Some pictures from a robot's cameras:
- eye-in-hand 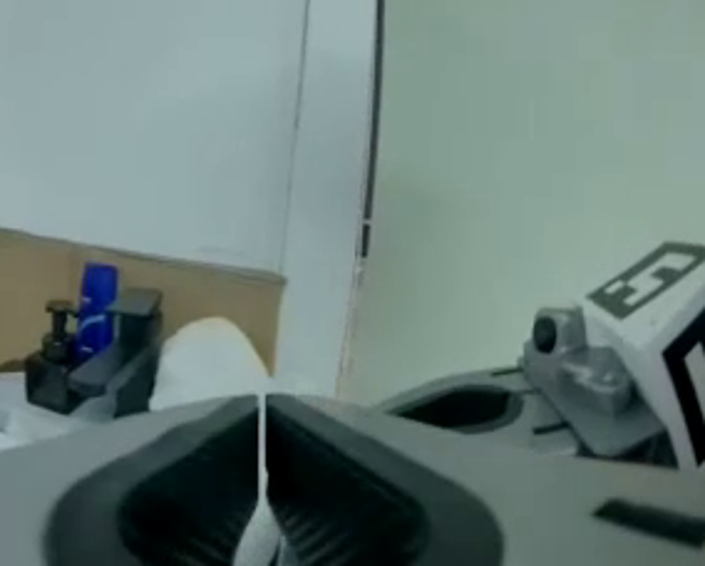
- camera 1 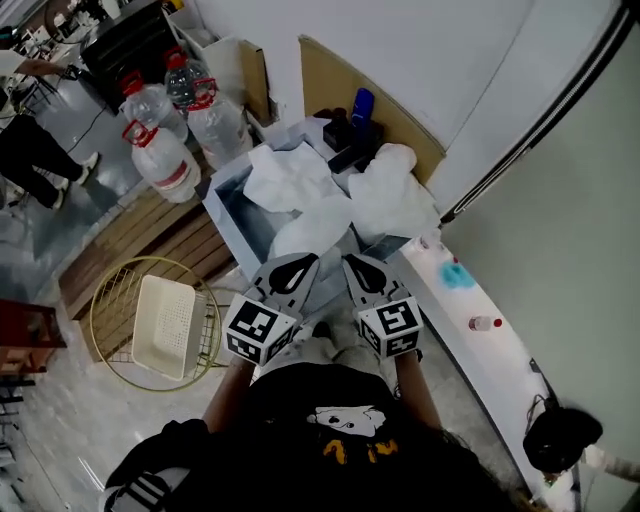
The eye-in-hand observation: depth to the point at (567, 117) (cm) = 66.7
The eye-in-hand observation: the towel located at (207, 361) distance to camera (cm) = 38.2
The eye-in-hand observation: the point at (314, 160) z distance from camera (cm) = 46.4
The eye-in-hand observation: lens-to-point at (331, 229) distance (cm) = 48.0
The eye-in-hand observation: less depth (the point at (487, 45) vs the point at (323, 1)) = point at (323, 1)
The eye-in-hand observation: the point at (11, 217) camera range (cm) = 44.1
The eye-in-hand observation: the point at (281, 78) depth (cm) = 45.2
